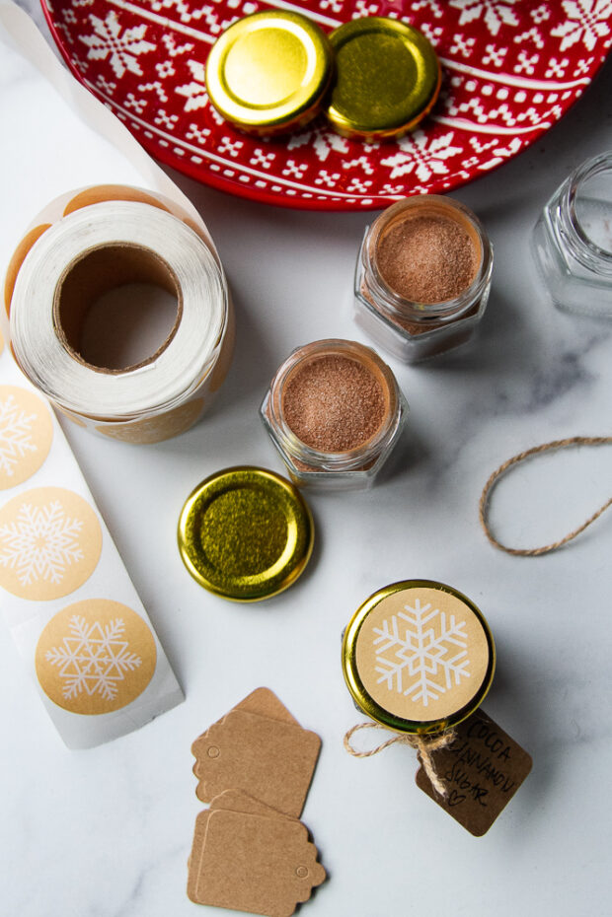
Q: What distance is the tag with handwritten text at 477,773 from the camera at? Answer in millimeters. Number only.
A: 365
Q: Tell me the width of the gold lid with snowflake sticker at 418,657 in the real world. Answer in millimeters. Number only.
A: 44
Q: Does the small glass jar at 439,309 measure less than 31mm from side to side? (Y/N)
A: N
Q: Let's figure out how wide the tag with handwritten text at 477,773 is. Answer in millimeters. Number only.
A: 32
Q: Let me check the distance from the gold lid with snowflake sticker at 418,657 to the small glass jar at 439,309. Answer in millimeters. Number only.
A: 101
